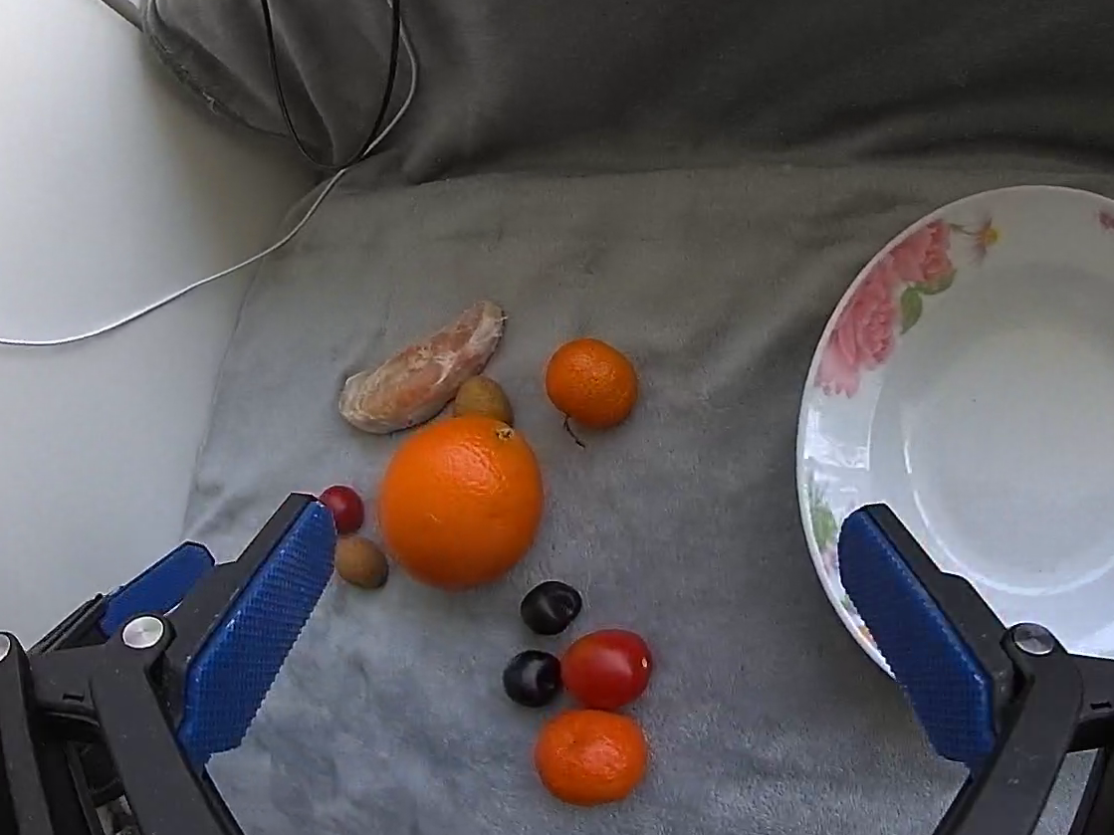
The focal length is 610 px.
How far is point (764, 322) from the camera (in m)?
0.235
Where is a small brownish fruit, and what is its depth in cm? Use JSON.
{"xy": [483, 399], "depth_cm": 26.3}
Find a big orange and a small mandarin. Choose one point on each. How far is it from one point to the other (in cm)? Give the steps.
Big orange: at (461, 504), depth: about 21.2 cm
Small mandarin: at (590, 382), depth: about 23.0 cm
Offset across the image: about 6.3 cm
Depth offset = 23.0 - 21.2 = 1.8 cm
Straight-line distance = sqrt(offset across the image^2 + depth offset^2) = sqrt(6.3^2 + 1.8^2) = 6.6 cm
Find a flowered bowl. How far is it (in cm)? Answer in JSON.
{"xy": [876, 339], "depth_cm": 19.3}
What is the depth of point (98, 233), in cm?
30.9
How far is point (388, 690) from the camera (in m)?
0.247
